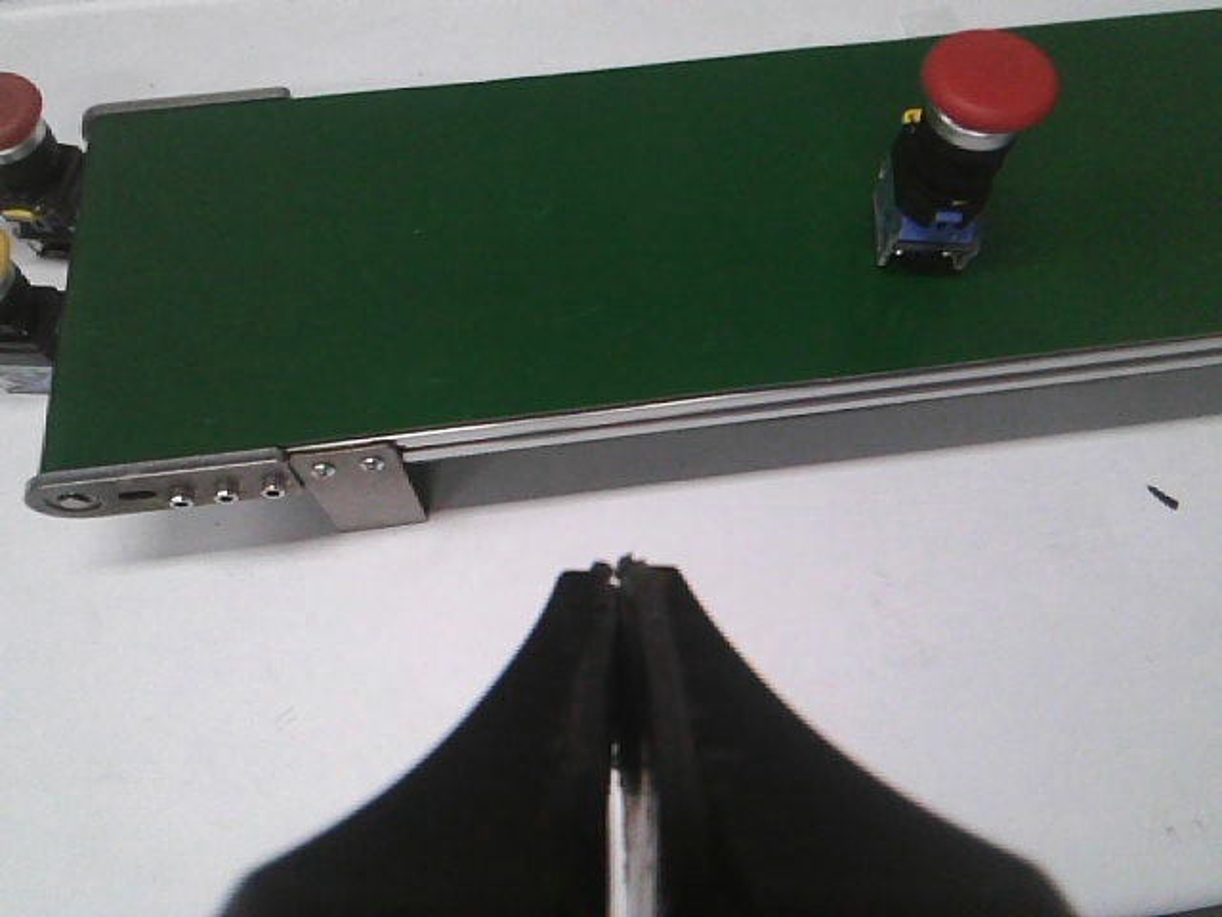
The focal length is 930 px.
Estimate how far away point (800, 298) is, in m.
0.33
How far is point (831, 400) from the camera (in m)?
0.32
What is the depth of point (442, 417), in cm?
30.4
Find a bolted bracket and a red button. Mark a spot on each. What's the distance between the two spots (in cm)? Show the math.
Bolted bracket: at (363, 488), depth ≈ 32.5 cm
Red button: at (986, 77), depth ≈ 27.1 cm
Gap in the image plane ≈ 22.9 cm
Depth gap = 32.5 − 27.1 = 5.4 cm
Distance = √(gap in the image plane² + depth gap²) = √(22.9² + 5.4²) = 23.5 cm
